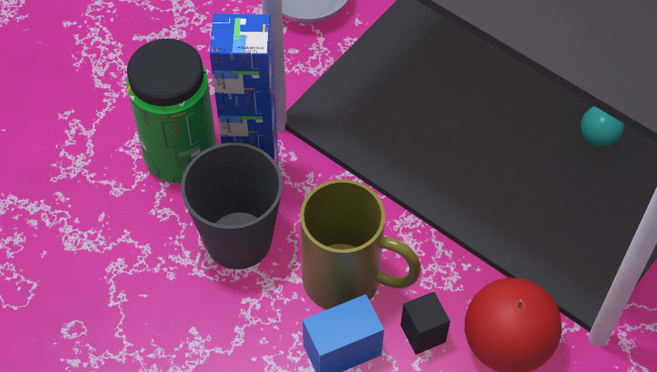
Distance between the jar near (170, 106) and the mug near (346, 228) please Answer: 18.8 cm
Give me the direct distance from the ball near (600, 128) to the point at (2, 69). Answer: 58.8 cm
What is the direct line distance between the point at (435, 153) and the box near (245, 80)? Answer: 24.4 cm
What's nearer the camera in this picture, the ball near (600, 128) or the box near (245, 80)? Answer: The box
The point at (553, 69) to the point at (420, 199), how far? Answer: 30.2 cm
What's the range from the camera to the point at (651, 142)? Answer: 112.0 cm
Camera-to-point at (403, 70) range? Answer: 116.5 cm
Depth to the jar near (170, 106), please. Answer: 100.1 cm
